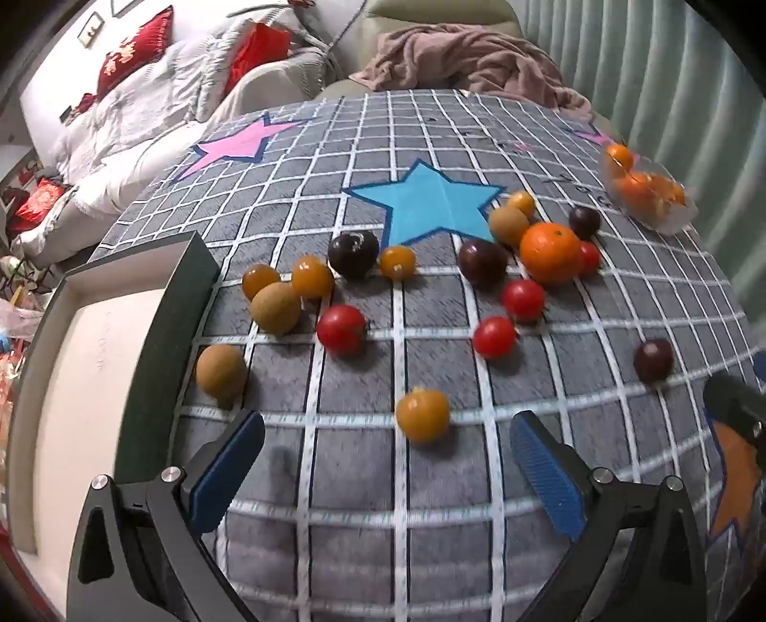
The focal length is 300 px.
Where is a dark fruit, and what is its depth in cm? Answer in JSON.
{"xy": [352, 253], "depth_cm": 15.1}
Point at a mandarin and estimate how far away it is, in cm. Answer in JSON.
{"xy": [549, 249], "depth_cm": 13.9}
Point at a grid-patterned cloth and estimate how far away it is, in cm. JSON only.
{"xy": [347, 521], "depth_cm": 9.9}
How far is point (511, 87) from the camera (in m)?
0.581
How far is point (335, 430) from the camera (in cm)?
12.1
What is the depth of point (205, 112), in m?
0.716
